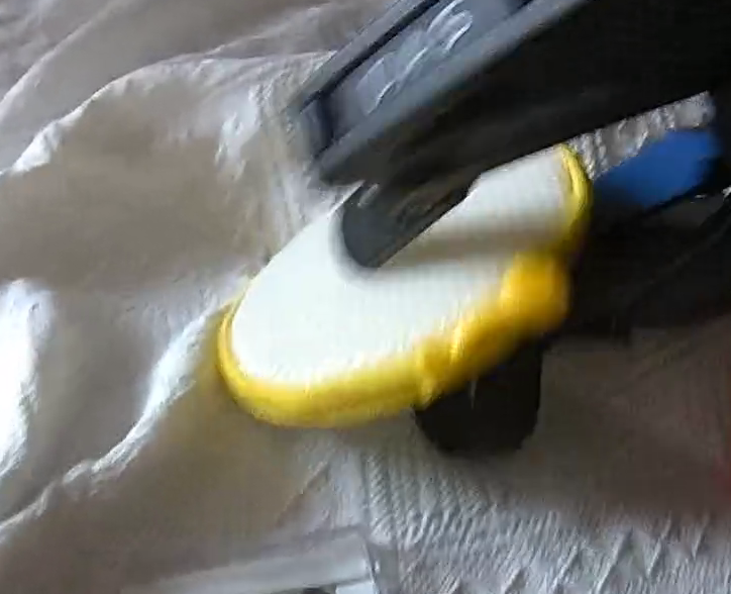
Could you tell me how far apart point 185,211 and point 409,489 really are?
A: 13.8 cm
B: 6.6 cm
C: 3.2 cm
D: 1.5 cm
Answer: A
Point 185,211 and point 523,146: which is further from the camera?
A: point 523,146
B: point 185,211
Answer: B
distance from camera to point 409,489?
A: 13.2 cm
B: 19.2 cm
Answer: B
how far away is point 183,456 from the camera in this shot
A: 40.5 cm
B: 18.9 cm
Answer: B
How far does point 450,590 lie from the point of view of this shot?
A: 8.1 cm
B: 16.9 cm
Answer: B
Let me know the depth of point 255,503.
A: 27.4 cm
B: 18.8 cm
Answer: B
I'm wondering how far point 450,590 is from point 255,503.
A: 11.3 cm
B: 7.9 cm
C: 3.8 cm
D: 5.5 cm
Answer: D
